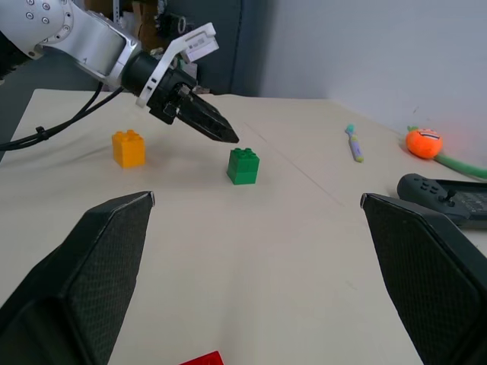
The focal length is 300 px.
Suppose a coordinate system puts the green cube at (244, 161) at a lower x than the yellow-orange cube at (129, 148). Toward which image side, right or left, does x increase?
Left.
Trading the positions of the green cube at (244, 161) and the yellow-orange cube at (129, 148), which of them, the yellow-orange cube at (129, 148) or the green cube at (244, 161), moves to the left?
The green cube.
